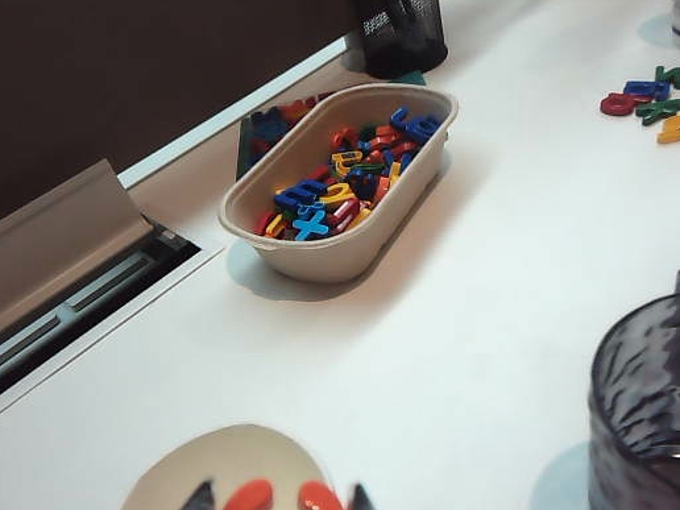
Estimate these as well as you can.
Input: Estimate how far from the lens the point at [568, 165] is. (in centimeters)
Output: 41.5
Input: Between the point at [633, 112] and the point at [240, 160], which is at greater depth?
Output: point at [240, 160]
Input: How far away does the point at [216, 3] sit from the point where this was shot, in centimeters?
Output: 52.3
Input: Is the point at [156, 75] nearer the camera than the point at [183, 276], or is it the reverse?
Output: point at [183, 276]
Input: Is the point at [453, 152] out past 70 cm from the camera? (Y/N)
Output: N
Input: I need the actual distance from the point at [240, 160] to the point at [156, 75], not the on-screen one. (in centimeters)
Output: 9.7
